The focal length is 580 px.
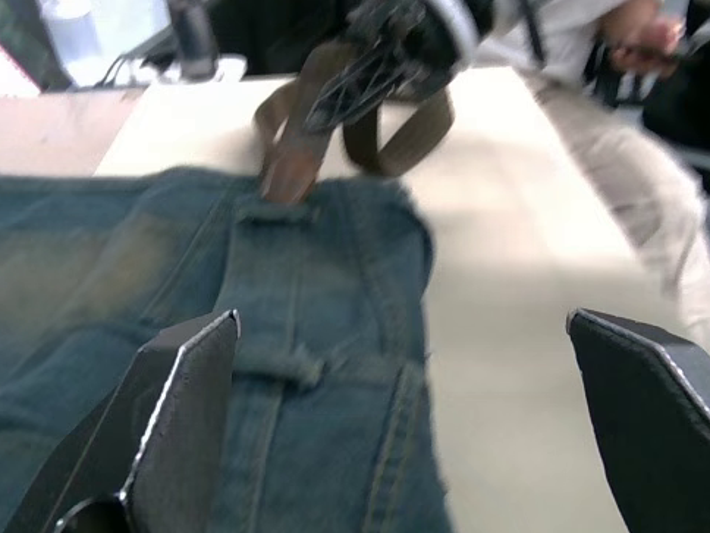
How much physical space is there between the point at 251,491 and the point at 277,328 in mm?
92

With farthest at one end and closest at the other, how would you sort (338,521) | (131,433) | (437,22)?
(437,22), (338,521), (131,433)

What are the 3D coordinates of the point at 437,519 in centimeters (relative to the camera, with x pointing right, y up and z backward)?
(3.0, -9.3, -20.8)

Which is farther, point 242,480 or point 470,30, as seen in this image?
point 470,30

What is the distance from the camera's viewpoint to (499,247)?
1.199 ft

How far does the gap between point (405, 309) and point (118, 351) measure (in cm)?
14.8

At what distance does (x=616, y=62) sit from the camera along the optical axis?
2.781ft

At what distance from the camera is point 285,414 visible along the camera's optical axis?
237mm

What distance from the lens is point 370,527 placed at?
0.689 feet

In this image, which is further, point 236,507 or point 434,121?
point 434,121

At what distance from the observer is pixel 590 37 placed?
89.5 centimetres

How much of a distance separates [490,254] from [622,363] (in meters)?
0.28

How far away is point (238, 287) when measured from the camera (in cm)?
32.4

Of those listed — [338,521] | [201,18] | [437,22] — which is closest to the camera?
[338,521]

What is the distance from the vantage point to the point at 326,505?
0.709ft

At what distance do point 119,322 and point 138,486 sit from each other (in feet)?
0.90

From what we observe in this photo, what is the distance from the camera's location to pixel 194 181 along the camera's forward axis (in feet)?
1.43

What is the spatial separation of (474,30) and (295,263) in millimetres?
162

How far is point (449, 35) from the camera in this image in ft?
1.01

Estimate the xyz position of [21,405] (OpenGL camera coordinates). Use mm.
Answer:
(-153, -64, -262)

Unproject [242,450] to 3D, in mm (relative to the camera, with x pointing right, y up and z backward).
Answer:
(-44, -72, -225)

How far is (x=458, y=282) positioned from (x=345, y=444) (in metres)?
0.14

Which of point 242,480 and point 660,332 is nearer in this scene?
point 660,332
